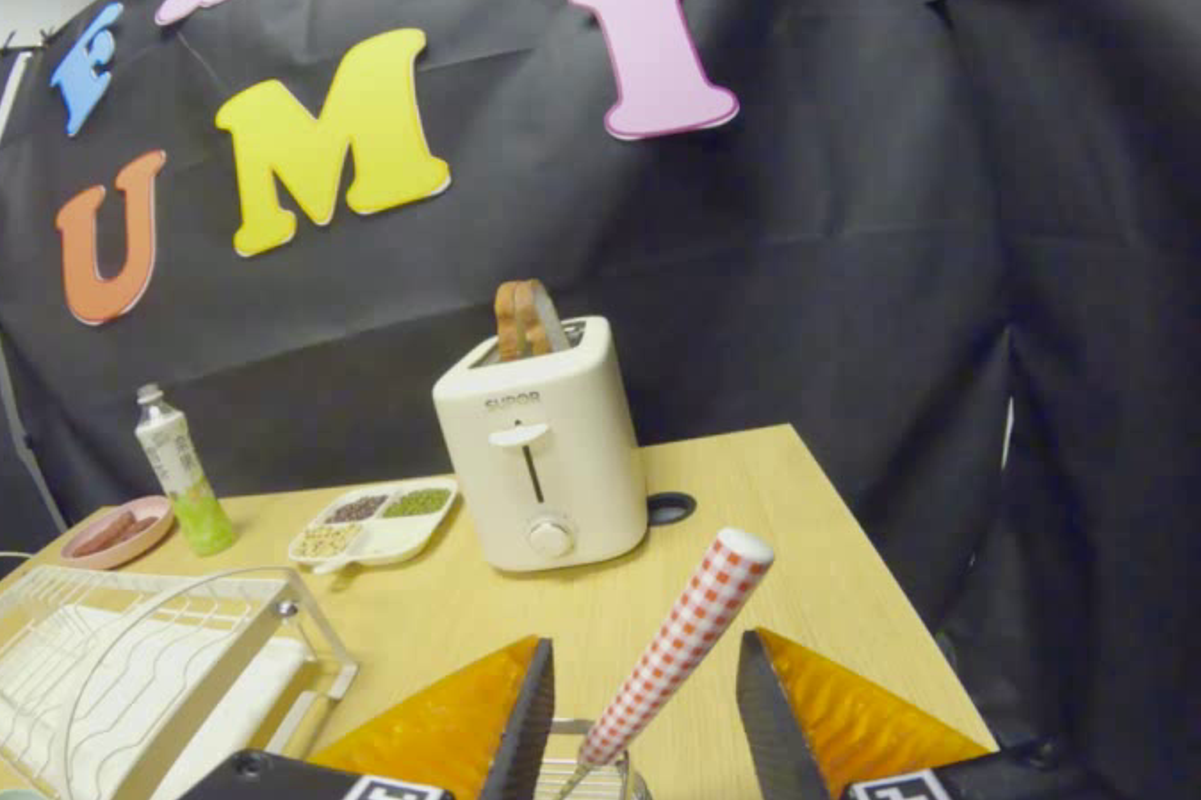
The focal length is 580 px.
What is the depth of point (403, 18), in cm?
55.1
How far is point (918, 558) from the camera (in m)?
0.855
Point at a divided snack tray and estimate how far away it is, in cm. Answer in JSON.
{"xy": [376, 522], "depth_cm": 51.6}
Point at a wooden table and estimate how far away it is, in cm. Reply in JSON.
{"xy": [774, 510], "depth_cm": 47.4}
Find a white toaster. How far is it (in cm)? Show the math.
Location: (542, 467)
Edge pixels: (452, 472), (633, 429)
Size in the image = sqrt((633 - 452)**2 + (472 - 429)**2) = 186 px
Actual size ~ 13.3 cm
Distance = focal length * actual size / size in the image = 580 * 13.3 / 186 = 41.5 cm
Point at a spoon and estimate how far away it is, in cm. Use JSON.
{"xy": [676, 645], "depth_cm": 11.7}
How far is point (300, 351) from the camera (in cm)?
69.1
